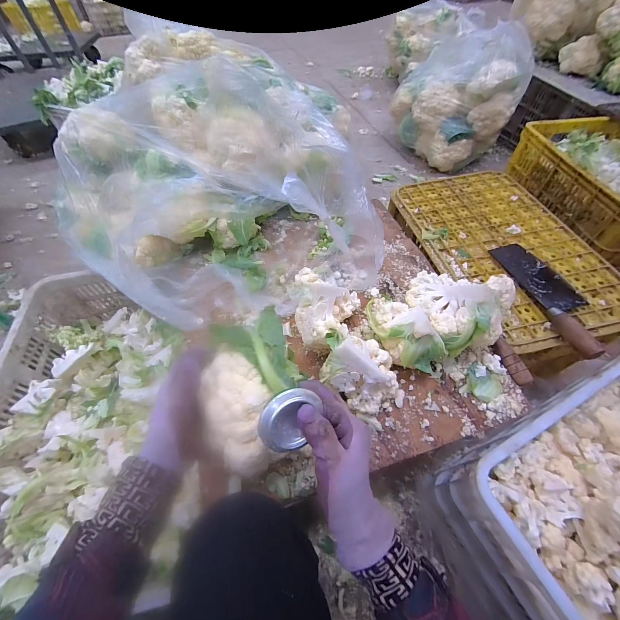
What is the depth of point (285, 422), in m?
0.26
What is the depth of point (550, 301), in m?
0.51
